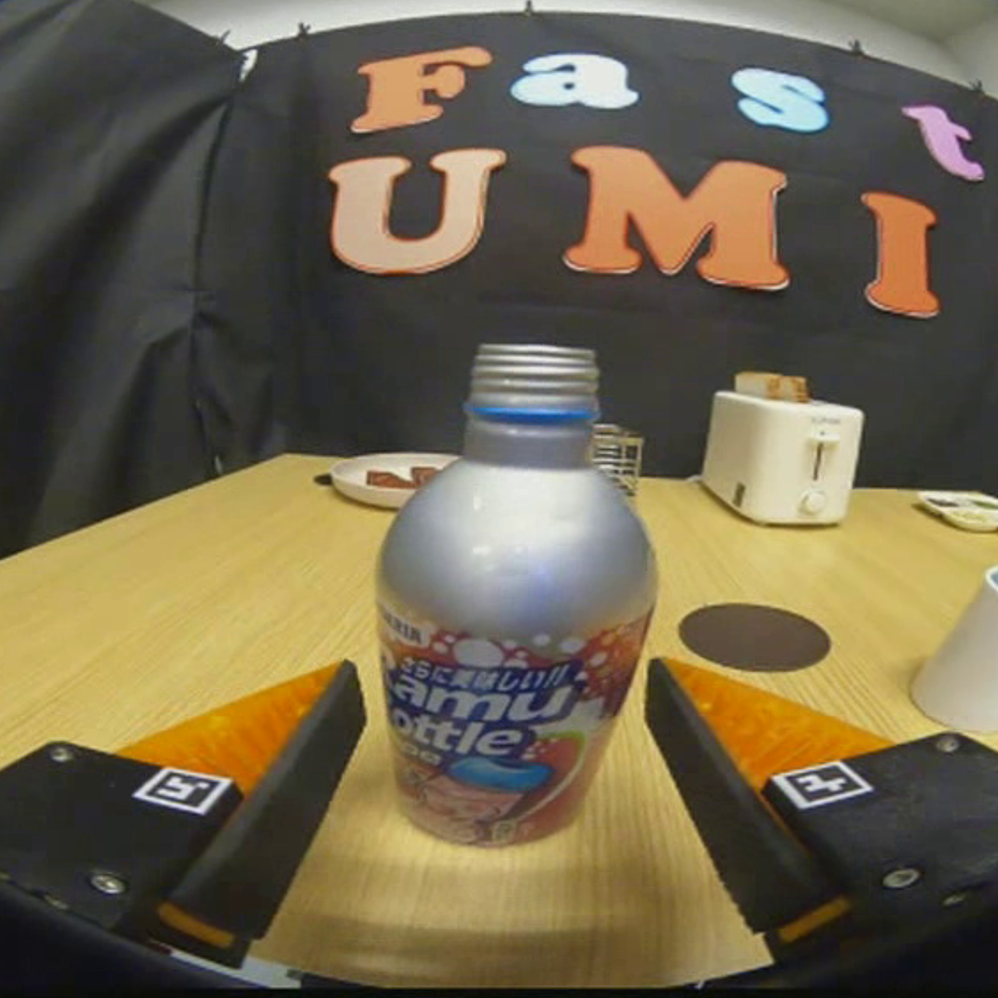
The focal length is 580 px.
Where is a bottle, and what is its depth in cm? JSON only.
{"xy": [514, 607], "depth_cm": 11.4}
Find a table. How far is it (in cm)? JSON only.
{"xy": [133, 607], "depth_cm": 31.0}
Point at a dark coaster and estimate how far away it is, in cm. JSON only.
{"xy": [754, 637], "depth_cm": 30.9}
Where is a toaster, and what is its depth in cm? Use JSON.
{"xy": [782, 454], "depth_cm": 52.9}
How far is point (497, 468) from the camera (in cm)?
12.7
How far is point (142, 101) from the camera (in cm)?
69.0
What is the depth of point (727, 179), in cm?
75.4
